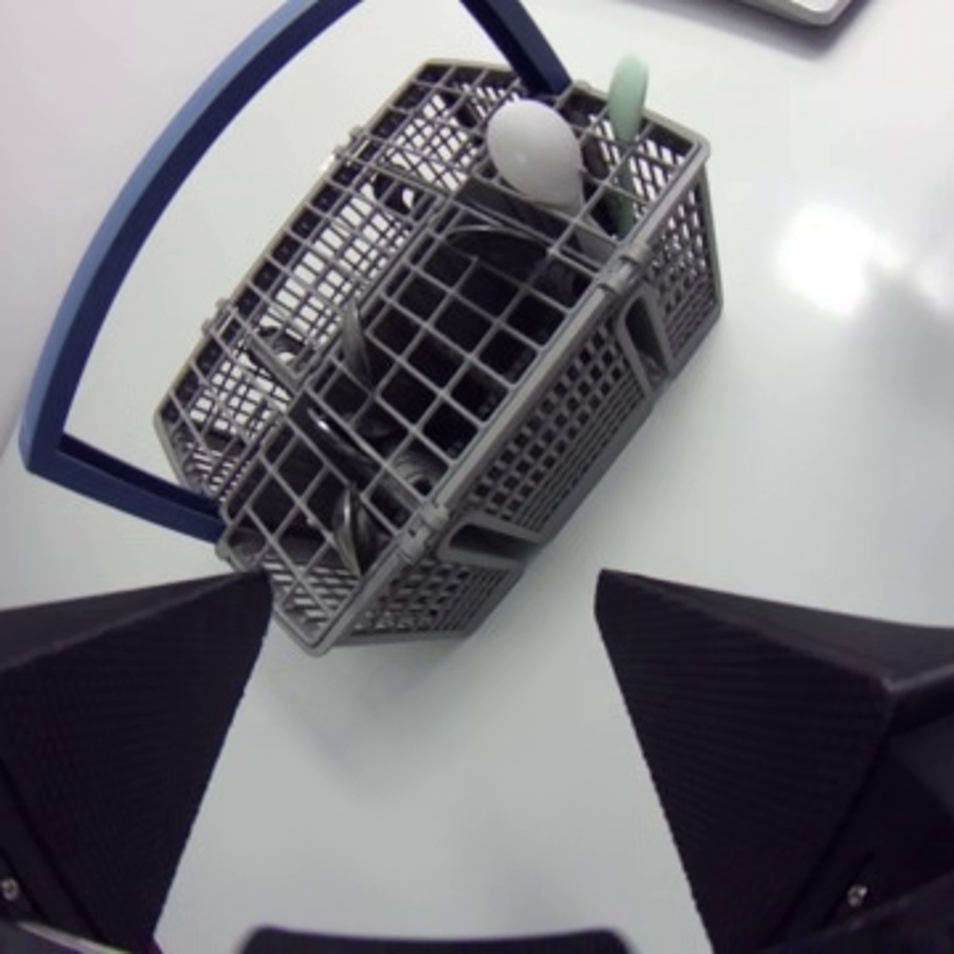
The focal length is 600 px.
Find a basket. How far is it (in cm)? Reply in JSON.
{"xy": [396, 449], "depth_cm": 19.4}
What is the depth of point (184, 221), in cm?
53.2
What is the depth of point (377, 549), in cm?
19.0
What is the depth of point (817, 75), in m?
0.266
